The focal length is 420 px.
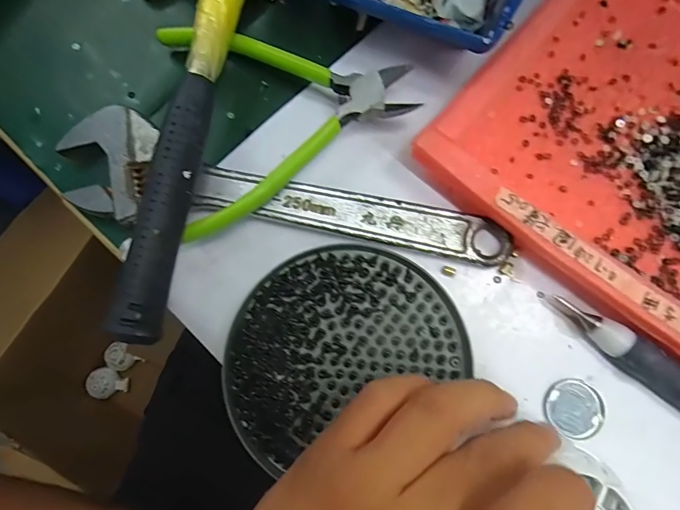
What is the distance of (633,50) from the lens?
23.2 centimetres

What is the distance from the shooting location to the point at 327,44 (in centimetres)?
25.4

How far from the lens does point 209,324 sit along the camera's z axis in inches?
8.70

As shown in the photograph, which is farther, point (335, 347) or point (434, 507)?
point (335, 347)

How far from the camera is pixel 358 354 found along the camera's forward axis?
7.96 inches

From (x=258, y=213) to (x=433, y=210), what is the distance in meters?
0.09

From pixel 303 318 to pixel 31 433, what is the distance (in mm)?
944

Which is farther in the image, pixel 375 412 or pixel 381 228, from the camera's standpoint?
pixel 381 228

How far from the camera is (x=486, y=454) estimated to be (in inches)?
5.44

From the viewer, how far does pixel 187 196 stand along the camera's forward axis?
0.676ft

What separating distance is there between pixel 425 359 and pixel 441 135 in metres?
0.11

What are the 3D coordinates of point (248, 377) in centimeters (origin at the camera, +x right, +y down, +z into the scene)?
(-4.3, 5.8, 19.7)

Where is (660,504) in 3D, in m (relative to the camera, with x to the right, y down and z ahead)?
(0.152, 0.119, 0.197)

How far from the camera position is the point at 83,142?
0.731 ft

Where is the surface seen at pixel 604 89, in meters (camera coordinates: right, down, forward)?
(0.145, -0.091, 0.228)

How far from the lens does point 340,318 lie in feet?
0.68

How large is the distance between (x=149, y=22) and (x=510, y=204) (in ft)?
0.80

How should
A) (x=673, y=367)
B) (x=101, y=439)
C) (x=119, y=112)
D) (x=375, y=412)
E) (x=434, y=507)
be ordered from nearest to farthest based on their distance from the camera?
(x=434, y=507)
(x=375, y=412)
(x=673, y=367)
(x=119, y=112)
(x=101, y=439)

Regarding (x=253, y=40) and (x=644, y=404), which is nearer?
(x=644, y=404)

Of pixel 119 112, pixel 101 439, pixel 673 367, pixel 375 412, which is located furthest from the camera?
pixel 101 439

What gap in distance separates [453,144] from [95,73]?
24.0cm

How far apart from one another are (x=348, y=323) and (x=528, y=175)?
0.12 metres

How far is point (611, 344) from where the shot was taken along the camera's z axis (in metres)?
0.20
